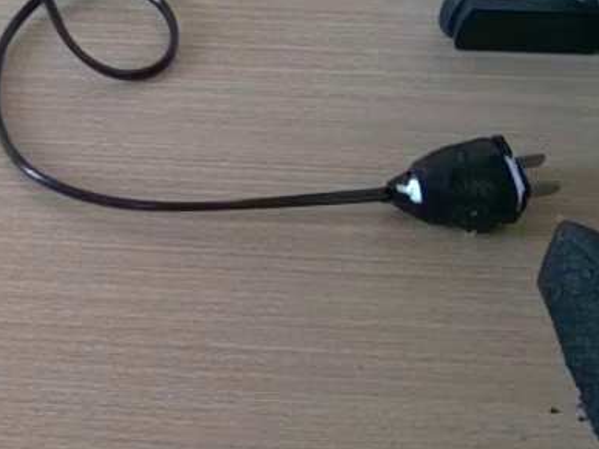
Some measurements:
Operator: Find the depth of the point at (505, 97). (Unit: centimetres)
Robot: 42 centimetres.
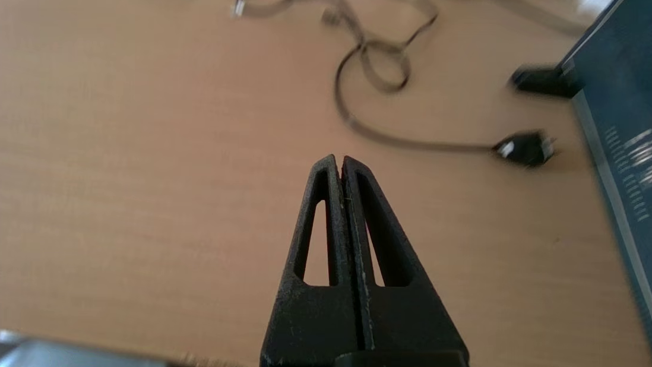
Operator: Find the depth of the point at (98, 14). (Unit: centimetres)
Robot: 38 centimetres.
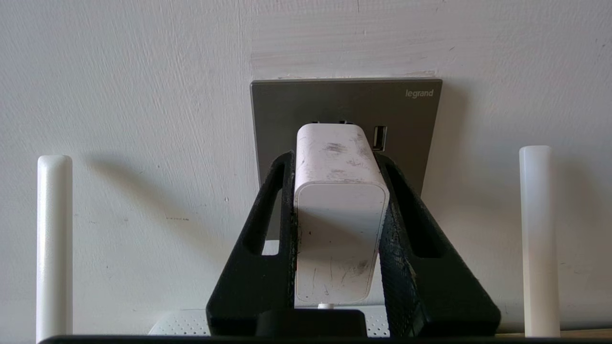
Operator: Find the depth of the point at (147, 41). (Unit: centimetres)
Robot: 14 centimetres.
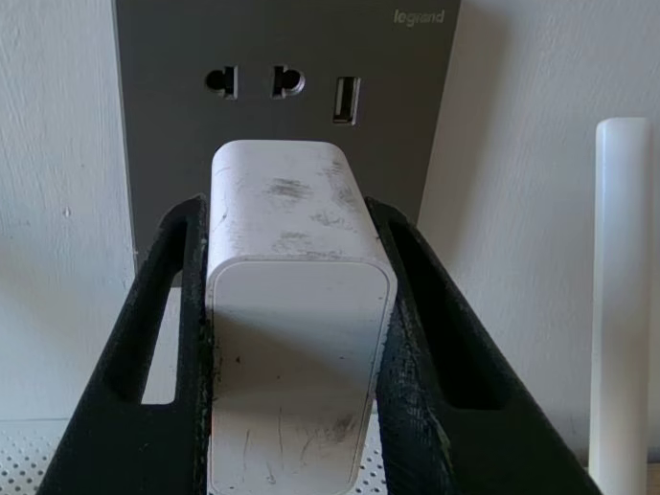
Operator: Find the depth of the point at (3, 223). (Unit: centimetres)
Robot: 19 centimetres.
